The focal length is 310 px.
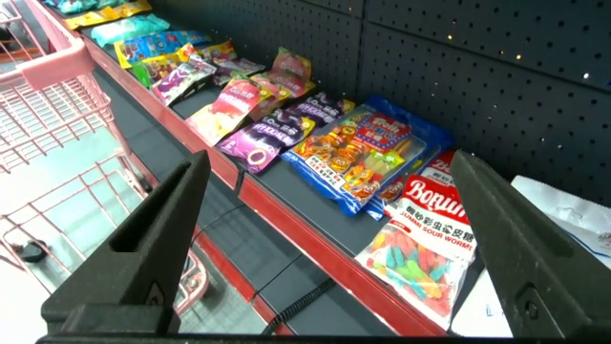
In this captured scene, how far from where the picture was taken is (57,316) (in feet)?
0.21

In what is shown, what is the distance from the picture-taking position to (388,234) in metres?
0.40

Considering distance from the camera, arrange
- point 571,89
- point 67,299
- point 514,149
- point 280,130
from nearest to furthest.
point 67,299
point 571,89
point 514,149
point 280,130

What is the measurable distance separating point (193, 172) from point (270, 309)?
0.75 m

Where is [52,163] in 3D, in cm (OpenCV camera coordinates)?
(-106.9, -3.7, 132.4)

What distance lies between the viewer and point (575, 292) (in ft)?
0.22

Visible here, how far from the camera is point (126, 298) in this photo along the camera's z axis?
6.7 centimetres

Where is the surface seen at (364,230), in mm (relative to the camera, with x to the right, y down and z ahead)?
(80, 79, 430)

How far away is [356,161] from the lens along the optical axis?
473mm

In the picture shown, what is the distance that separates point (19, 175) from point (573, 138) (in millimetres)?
1762

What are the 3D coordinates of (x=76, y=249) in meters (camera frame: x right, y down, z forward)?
(-0.725, 0.245, 0.996)

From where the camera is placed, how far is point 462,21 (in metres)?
0.43

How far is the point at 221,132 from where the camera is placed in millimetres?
587

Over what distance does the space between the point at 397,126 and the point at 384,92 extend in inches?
3.83

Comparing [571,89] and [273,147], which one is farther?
[273,147]

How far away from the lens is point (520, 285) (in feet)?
0.27

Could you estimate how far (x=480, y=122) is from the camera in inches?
19.28

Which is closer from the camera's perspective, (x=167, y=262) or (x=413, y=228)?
(x=167, y=262)

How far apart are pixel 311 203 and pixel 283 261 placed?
43.6 centimetres

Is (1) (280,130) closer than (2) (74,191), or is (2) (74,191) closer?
(1) (280,130)

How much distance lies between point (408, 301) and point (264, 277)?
0.53 metres

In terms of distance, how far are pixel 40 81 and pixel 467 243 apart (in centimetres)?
52.3

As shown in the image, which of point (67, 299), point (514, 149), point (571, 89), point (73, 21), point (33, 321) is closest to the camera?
point (67, 299)
